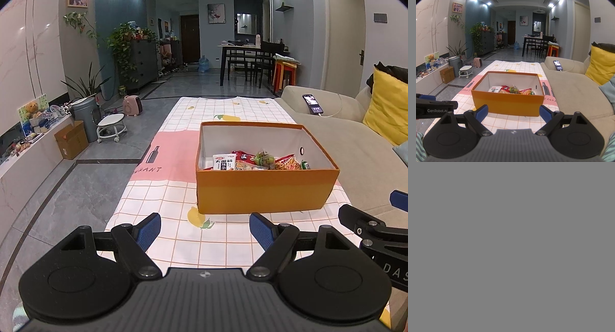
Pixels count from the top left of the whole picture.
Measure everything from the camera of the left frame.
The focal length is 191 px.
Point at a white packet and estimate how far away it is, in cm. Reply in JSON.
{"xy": [223, 161], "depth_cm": 48.4}
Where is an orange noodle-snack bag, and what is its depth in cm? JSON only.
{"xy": [288, 163], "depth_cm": 46.0}
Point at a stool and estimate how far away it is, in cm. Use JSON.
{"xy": [111, 126], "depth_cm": 147.1}
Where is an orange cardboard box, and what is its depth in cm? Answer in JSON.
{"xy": [265, 190], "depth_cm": 34.8}
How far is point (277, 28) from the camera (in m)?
2.932
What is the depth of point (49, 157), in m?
1.198
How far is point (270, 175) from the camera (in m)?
0.325
